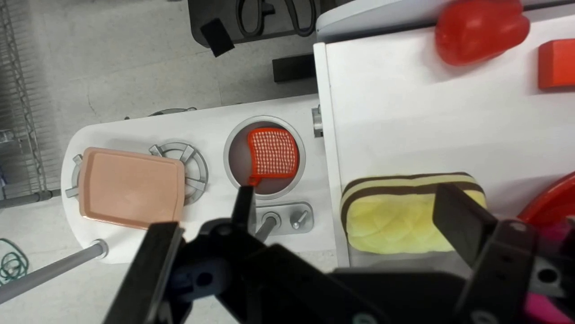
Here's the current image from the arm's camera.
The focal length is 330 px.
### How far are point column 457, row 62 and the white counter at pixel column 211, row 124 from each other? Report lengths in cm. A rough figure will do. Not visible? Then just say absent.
The distance is about 50 centimeters.

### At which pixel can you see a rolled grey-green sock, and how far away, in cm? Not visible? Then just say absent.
absent

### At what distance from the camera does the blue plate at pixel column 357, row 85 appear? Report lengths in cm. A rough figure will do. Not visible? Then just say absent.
absent

